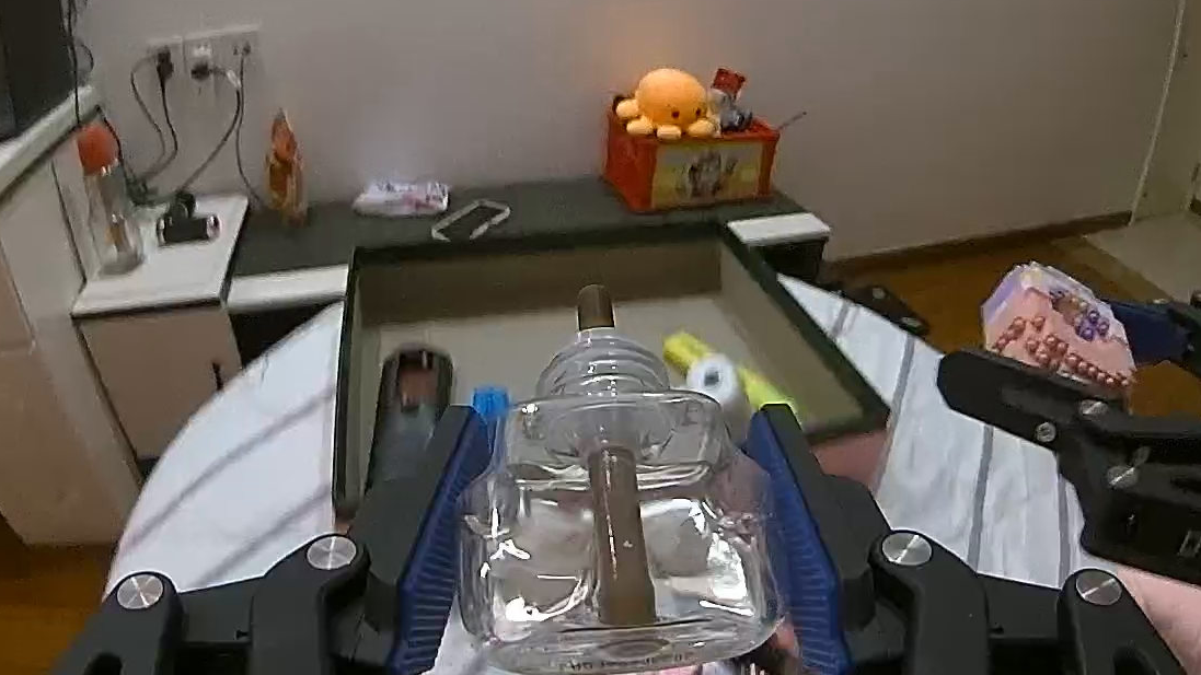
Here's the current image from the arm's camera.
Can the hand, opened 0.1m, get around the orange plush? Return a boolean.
False
